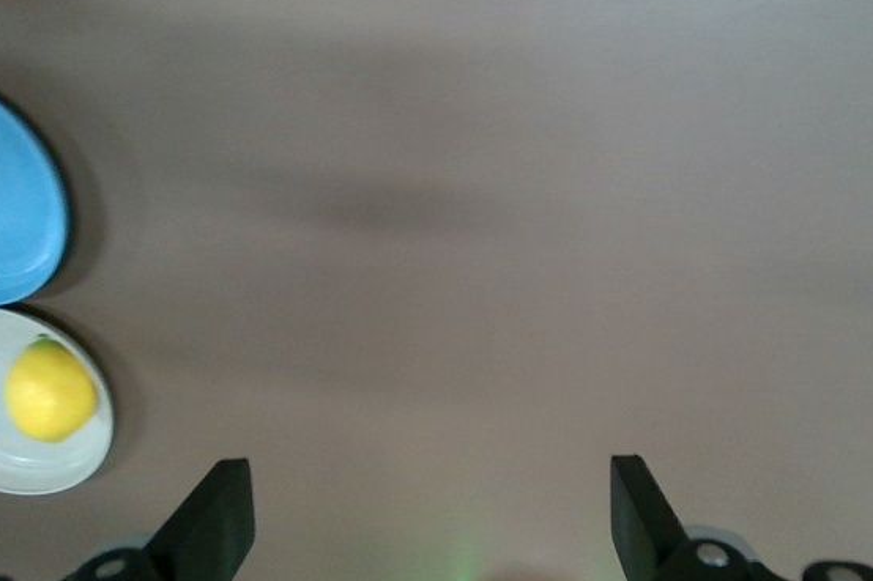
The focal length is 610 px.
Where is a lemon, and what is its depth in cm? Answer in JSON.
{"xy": [51, 397], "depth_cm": 49.6}
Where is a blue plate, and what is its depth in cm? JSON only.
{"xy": [16, 200], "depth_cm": 47.4}
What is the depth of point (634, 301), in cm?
47.8
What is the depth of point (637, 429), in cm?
52.2
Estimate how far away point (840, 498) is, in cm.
53.1
